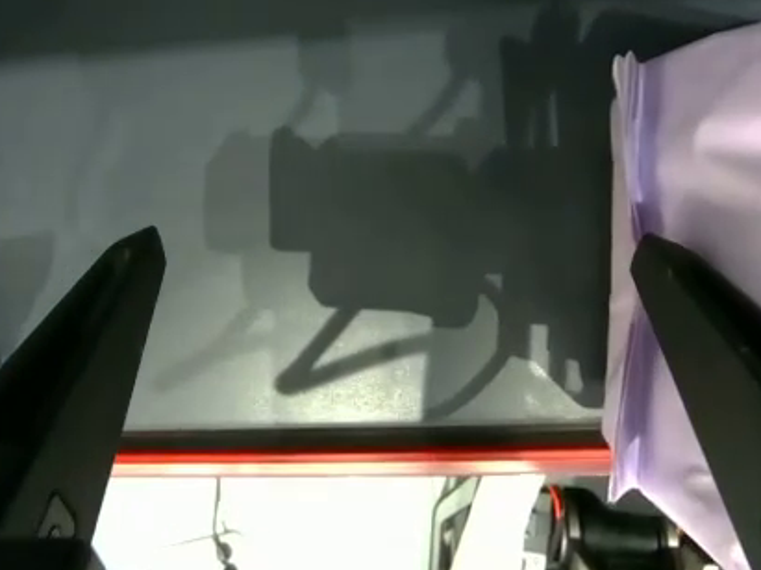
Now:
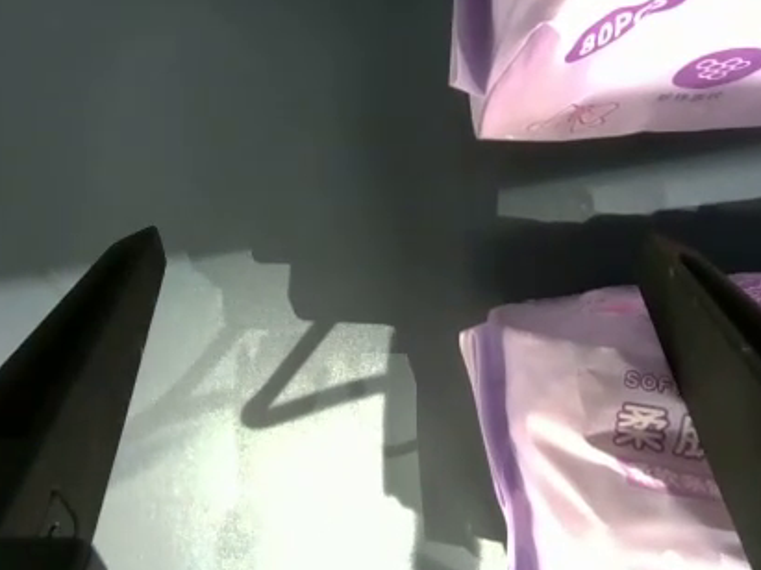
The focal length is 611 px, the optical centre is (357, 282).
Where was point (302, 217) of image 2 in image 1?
[435, 3]
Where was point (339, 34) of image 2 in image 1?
out of view
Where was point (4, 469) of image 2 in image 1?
on the gripper
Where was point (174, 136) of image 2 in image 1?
out of view
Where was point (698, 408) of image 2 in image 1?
on the gripper
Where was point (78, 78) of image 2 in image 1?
out of view
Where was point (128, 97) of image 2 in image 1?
out of view
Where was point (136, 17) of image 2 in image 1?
out of view
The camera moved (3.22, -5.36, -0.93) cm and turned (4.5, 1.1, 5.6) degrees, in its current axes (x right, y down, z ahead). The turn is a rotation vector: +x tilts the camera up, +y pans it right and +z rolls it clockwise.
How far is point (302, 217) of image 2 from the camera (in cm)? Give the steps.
Same point in image 1: (435, 3)
Lens distortion: small
Without the rotation = (435, 3) rotated by (-4.5, -1.1, -5.6) degrees = (396, 54)
Parallax in y = 54 - 217 = -163 px
Pixels from centre = 54 - 282 = -228 px
Depth = (focal length * move down - pixels from centre * move ahead) / parallax = (611 * (-5.36) - (-228) * (-0.93)) / (-163) = (-3274.96 - 212.04) / (-163) = -3487 / (-163) = 21.4 cm
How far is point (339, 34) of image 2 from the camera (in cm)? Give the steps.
Same point in image 1: out of view, so can't triangulate
Estimated depth ~ 20.7 cm
